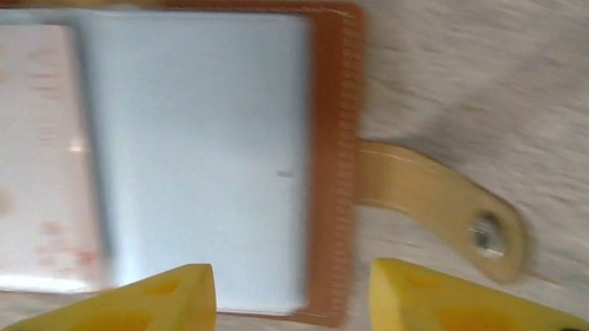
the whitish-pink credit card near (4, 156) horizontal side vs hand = left
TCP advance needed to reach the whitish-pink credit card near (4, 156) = 2.1 inches
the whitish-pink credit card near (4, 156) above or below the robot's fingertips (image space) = above
